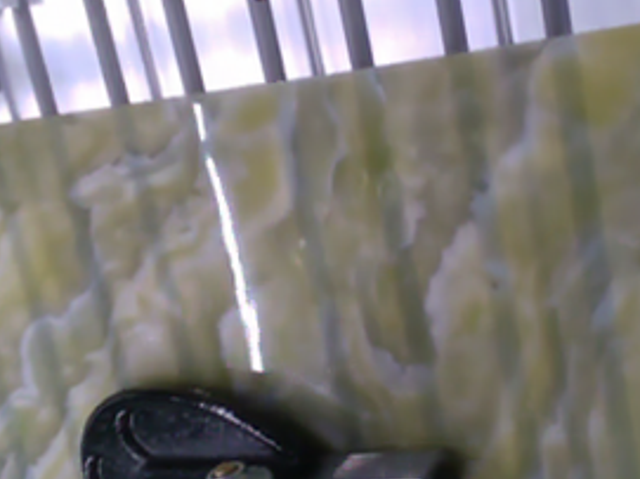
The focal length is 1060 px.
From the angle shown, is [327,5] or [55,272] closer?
[327,5]

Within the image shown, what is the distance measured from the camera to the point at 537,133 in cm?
39.9

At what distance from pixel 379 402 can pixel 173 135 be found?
0.15m

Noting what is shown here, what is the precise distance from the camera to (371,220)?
0.44 metres

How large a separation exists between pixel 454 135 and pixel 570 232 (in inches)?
2.30

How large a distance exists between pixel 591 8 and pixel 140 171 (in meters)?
0.21

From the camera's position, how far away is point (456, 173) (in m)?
0.42

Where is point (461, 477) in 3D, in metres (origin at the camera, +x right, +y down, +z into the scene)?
(0.061, 0.103, 0.454)

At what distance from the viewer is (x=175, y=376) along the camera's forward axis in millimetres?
511

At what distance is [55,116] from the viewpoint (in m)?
0.50

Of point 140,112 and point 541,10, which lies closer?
point 541,10

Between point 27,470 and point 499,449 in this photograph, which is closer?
point 499,449

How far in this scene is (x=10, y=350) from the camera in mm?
554

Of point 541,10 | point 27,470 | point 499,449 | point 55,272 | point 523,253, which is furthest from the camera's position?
point 27,470

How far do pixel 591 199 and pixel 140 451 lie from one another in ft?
0.84

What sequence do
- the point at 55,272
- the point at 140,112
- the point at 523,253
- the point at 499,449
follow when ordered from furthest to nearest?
the point at 55,272, the point at 140,112, the point at 499,449, the point at 523,253

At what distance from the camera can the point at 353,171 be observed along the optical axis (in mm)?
439

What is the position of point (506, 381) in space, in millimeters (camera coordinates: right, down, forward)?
(77, 58, 432)

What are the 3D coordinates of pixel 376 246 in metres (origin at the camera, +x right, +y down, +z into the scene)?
(0.024, 0.003, 0.443)

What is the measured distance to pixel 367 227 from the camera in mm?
442

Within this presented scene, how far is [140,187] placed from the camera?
490 mm

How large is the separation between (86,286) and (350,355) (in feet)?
0.46

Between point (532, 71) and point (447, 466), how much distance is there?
0.550 feet
